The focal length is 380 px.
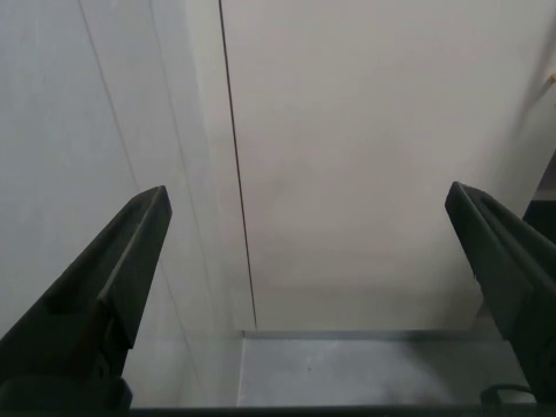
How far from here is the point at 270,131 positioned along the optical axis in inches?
16.70

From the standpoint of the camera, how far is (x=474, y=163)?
472 mm

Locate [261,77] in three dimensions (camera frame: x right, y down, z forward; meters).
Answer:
(-0.017, -0.133, 0.383)

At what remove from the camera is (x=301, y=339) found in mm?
782

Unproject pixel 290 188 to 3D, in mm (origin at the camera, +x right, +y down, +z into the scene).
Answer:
(16, -26, 478)

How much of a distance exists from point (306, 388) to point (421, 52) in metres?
0.61

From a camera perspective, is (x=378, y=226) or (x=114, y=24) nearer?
(x=114, y=24)

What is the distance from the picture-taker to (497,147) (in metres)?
0.46

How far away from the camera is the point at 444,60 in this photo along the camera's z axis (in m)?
0.38

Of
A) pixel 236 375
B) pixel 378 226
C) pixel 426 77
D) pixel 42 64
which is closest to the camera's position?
pixel 42 64

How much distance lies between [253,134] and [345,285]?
0.999 feet

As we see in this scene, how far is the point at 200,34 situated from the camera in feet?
1.16

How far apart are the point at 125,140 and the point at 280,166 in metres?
0.25

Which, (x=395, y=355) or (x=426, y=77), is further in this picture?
(x=395, y=355)

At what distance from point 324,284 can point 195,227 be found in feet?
0.94

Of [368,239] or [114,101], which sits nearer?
[114,101]

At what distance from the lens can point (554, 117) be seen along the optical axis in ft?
1.43

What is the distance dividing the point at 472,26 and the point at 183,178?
311mm

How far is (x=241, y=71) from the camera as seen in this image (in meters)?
0.38

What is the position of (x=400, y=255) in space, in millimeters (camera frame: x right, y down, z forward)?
(184, 70, 564)

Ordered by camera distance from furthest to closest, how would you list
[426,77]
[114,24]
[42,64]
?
[426,77] > [114,24] > [42,64]

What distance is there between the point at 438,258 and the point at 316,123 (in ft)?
1.01

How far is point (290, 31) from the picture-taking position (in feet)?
1.17
